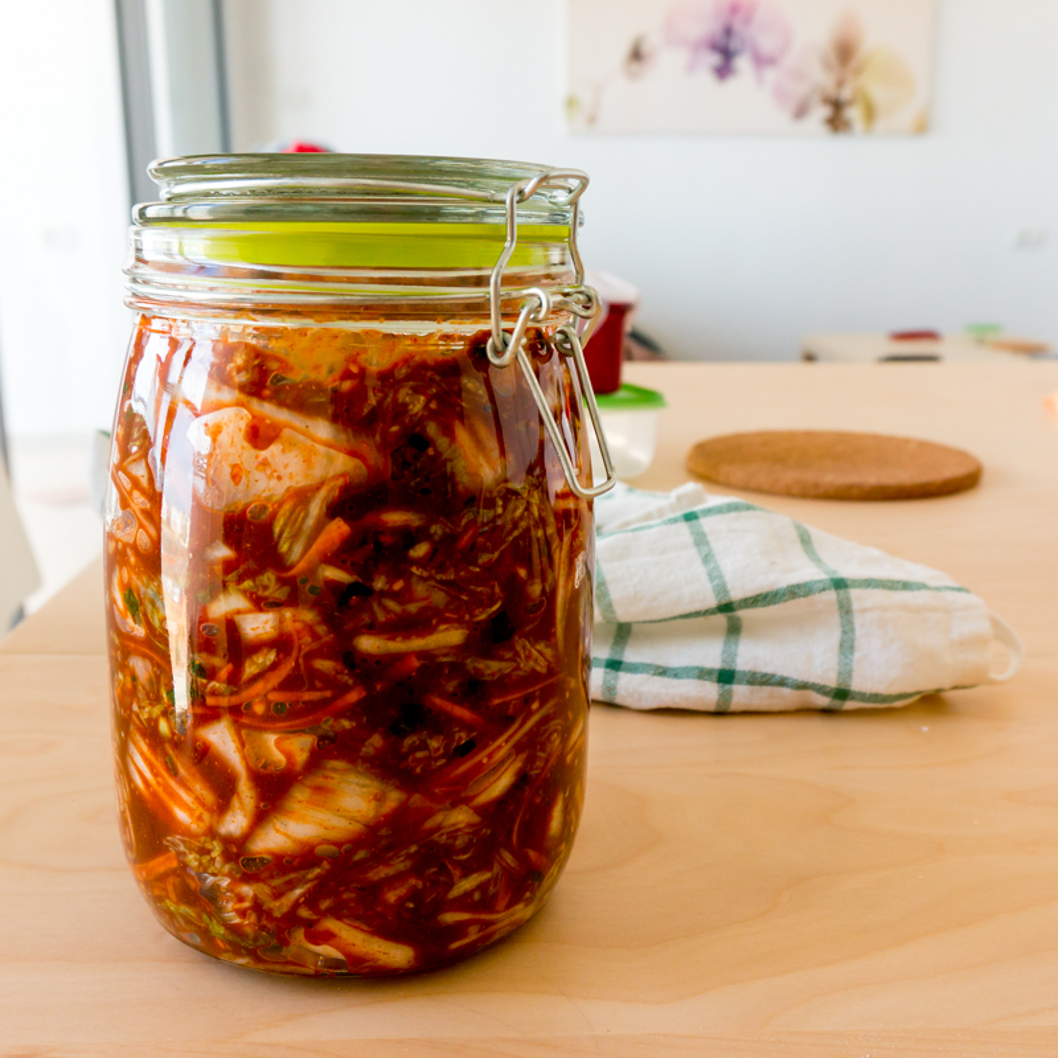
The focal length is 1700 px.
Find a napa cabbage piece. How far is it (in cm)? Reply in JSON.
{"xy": [258, 466], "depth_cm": 41.4}
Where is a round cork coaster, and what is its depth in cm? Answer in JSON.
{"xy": [835, 464], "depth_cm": 101.9}
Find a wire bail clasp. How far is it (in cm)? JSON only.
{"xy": [540, 312], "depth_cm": 42.4}
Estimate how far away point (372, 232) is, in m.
0.41
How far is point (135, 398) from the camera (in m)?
0.44
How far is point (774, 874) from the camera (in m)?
0.51
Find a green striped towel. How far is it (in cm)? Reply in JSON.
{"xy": [770, 611], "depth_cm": 64.0}
